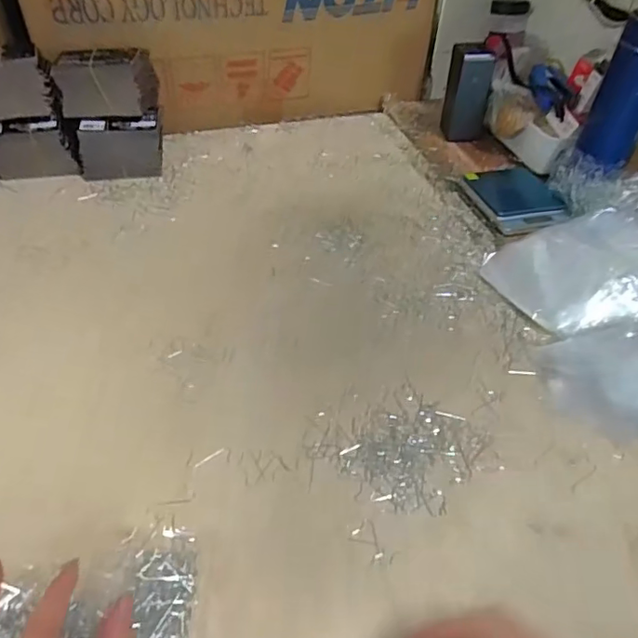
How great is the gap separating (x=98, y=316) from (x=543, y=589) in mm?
455

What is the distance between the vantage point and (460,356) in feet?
1.73

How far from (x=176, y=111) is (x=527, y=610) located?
740 millimetres

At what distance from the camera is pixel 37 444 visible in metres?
0.44

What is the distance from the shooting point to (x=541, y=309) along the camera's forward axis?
0.56 metres

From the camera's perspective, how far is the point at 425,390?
49.4cm

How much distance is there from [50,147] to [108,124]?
8.1 cm

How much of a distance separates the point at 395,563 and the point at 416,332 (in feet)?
0.74

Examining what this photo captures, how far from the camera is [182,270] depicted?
59.7 centimetres

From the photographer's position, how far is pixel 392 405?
0.48 meters

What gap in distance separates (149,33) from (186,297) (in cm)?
38.7

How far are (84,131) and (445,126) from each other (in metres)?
0.51

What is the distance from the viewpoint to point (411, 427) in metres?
0.47

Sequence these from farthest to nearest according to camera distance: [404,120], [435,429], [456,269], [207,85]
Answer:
[404,120], [207,85], [456,269], [435,429]

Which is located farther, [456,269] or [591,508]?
[456,269]

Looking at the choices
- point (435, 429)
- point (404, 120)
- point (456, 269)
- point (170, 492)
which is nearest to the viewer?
point (170, 492)

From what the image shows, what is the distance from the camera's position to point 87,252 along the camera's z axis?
2.022ft

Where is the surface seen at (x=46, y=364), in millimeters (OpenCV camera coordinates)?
(-249, 41, 499)

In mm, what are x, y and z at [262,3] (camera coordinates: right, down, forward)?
(-75, -420, 729)

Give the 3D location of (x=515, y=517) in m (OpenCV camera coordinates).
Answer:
(0.151, 0.153, 0.421)

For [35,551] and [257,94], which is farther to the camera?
[257,94]

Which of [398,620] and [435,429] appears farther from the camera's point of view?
[435,429]

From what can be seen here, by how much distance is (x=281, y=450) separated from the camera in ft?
1.46
